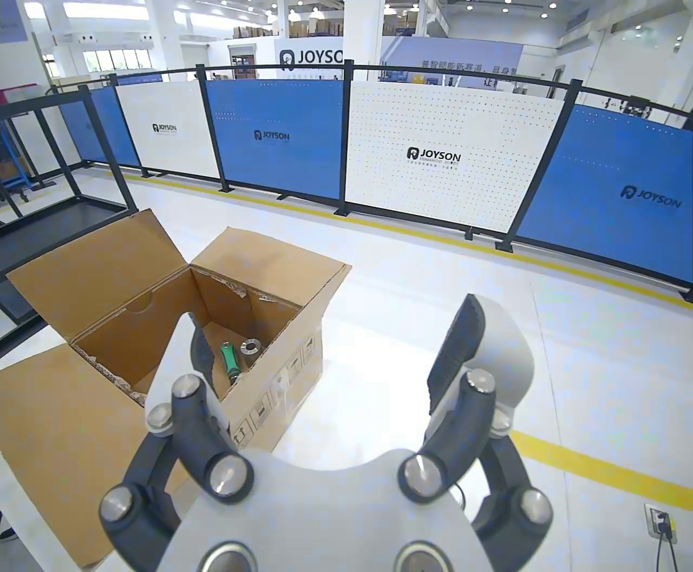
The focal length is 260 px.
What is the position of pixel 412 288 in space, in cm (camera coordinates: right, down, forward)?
(46.8, 1.3, 169.7)

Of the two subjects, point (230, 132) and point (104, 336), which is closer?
point (104, 336)

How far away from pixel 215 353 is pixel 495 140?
7.372 feet

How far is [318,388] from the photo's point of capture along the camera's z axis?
1.601ft

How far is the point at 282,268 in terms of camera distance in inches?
18.52

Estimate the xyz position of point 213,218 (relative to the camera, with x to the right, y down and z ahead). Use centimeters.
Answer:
(-115.2, -62.1, 234.3)

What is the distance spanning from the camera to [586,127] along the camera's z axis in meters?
1.55

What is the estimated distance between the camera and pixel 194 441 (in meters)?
0.07

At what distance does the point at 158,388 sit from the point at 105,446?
0.27 m

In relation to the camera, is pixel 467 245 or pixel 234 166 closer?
pixel 467 245

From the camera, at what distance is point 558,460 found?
912 mm

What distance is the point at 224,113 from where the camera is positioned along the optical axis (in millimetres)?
2432

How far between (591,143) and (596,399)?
5.352 feet

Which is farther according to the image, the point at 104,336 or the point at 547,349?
the point at 547,349

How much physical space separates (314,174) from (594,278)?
2.46 metres

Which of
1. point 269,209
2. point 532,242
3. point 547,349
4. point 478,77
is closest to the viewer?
point 547,349

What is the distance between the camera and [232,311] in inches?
20.70

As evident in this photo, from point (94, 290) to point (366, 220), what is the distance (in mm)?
2236

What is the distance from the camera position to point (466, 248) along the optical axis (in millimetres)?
2079

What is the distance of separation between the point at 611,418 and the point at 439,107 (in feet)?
6.88

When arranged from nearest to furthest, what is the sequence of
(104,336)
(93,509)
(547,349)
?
(93,509) < (104,336) < (547,349)

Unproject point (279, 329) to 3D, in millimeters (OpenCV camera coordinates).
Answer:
(-114, 80, 488)

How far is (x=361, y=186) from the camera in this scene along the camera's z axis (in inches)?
95.80
